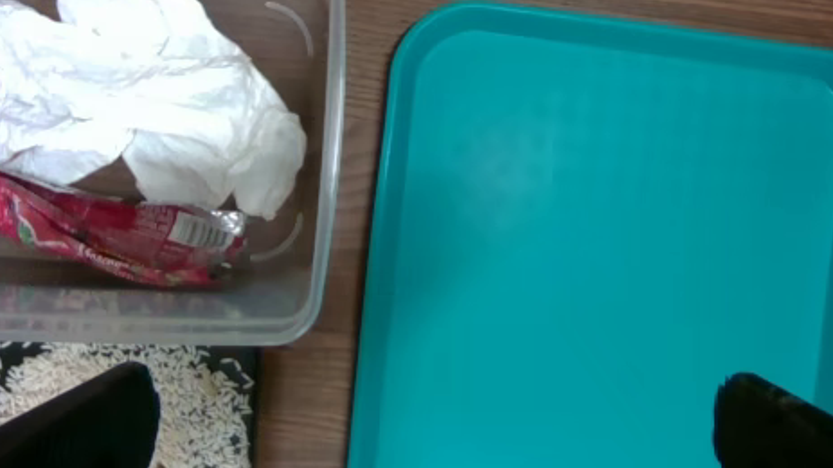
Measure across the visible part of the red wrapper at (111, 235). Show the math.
Physical size: about 3.9 cm
Edges: (106, 271), (117, 200)
Size in the image = sqrt((117 - 106)^2 + (271 - 200)^2) = 72 px
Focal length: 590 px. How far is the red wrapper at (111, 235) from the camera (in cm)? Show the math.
Distance from the camera = focal length * physical size / size in the image = 590 * 3.9 / 72 = 32.0 cm
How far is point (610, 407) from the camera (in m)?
0.355
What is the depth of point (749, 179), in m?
0.360
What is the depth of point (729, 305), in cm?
36.1
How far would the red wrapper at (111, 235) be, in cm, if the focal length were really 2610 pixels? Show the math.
Distance from the camera = focal length * physical size / size in the image = 2610 * 3.9 / 72 = 141.4 cm
